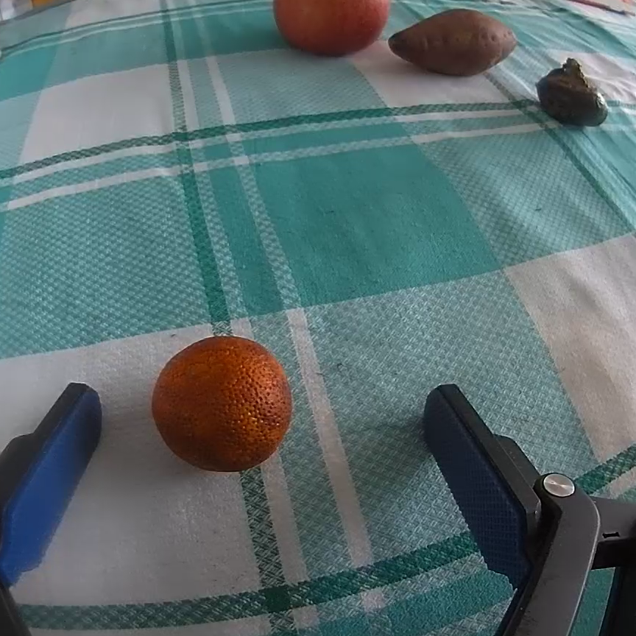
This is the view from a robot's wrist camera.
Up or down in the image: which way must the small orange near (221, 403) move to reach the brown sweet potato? up
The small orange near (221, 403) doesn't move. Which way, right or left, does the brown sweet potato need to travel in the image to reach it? left
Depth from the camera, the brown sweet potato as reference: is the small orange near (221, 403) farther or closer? closer
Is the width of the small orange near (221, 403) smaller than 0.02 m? no
